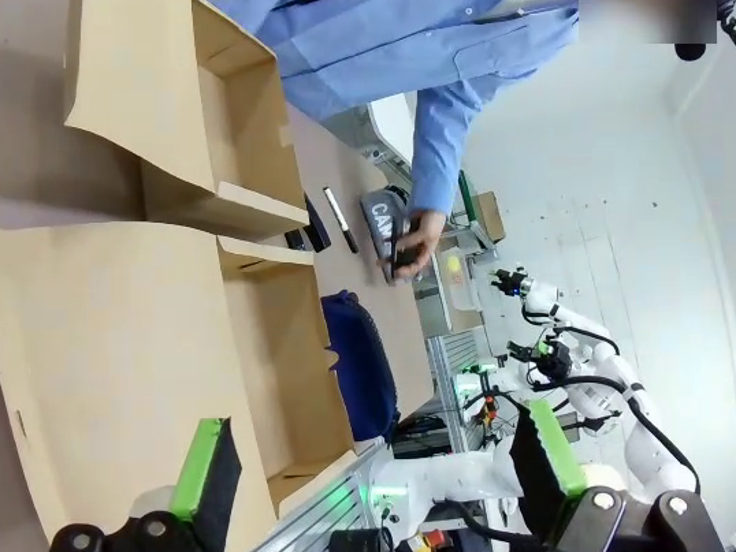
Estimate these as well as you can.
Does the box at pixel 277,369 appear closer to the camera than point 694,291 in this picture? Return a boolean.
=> true
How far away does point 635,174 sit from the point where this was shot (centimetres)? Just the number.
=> 304
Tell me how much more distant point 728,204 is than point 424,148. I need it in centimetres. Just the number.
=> 167
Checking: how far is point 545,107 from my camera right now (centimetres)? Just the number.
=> 308
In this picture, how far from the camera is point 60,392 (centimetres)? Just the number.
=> 23
